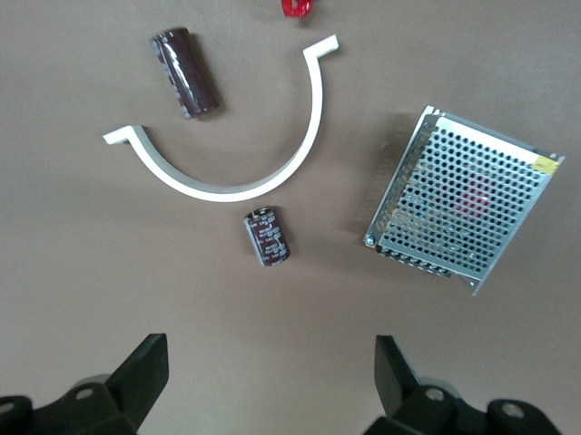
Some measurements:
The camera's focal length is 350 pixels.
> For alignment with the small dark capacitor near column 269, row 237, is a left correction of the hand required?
yes
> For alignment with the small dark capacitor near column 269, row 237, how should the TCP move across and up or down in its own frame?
left by 1.1 cm / up by 3.5 cm
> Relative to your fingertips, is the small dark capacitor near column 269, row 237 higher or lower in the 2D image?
higher
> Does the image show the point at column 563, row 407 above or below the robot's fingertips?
below
